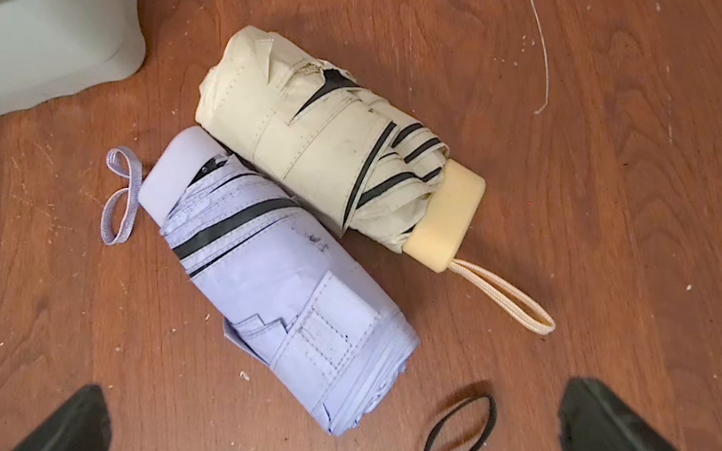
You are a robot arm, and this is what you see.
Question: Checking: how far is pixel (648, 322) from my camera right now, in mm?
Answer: 273

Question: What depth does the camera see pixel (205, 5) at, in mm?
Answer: 301

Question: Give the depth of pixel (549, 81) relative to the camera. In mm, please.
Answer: 284

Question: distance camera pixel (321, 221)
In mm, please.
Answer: 268

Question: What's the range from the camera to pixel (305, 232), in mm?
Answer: 249

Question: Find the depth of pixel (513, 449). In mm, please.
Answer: 274

